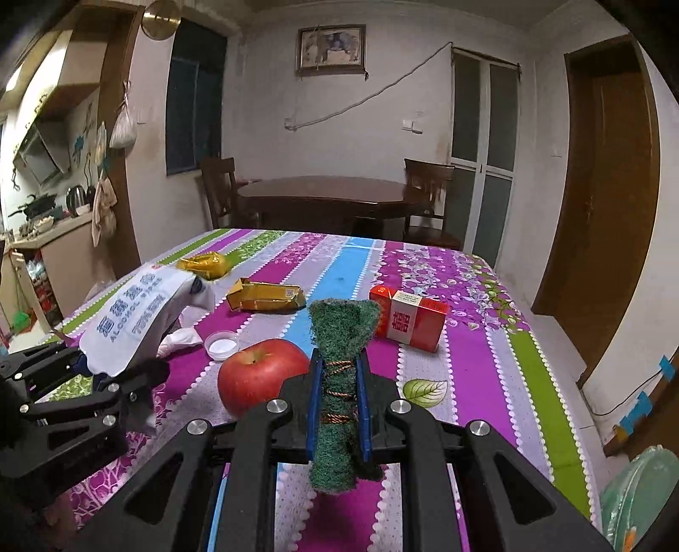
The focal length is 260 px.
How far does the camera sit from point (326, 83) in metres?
1.751

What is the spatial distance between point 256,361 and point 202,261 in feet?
1.057

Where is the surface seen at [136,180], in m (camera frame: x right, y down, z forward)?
(-1.230, -0.661, 1.112)

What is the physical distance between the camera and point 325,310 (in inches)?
4.71

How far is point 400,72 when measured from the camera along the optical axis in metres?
1.595

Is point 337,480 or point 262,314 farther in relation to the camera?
point 262,314

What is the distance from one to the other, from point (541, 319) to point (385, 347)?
212.6 cm

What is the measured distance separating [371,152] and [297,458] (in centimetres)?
230.8

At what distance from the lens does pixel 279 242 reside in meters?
0.596

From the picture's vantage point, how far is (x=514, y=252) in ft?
6.923

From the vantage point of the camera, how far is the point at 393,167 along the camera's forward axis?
202.3 cm

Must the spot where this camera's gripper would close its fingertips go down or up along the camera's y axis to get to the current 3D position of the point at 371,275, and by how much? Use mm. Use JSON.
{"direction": "up", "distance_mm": 62}

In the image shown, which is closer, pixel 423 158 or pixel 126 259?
pixel 126 259

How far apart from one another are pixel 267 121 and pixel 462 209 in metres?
1.995

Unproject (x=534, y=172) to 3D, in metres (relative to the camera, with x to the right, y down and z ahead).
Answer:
(1.778, -1.072, 1.691)

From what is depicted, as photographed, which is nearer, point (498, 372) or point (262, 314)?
point (498, 372)

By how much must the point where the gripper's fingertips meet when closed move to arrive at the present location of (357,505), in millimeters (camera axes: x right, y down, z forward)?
(11, 110, 3)

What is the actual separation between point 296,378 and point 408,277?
0.386m

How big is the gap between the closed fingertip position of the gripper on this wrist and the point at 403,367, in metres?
0.152

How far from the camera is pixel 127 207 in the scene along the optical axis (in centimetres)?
109.1

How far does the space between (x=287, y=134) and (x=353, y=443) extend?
2.480 m

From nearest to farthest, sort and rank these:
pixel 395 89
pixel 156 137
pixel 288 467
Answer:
1. pixel 288 467
2. pixel 156 137
3. pixel 395 89

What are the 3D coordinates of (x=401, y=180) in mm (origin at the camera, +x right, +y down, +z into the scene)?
(537, -943, 2059)

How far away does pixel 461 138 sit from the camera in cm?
182.4

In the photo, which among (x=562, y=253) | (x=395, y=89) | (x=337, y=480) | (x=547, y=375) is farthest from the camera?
(x=395, y=89)

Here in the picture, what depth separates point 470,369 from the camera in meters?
0.252

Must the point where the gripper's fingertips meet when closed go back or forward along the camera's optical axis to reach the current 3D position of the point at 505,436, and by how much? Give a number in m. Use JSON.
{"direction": "forward", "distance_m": 0.041}
